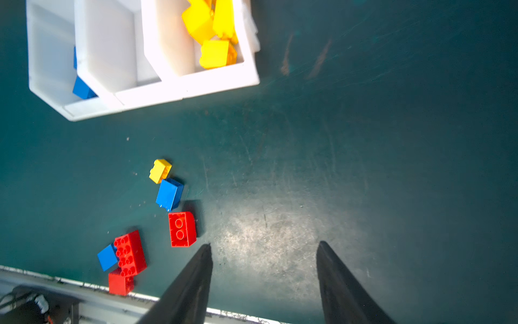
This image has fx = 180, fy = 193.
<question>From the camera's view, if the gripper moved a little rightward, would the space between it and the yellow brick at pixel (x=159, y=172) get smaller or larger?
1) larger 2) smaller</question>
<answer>1)</answer>
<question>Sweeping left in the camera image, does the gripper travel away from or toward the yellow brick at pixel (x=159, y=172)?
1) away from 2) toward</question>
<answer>2)</answer>
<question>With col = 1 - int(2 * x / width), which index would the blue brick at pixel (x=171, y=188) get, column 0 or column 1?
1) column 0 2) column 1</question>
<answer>2)</answer>
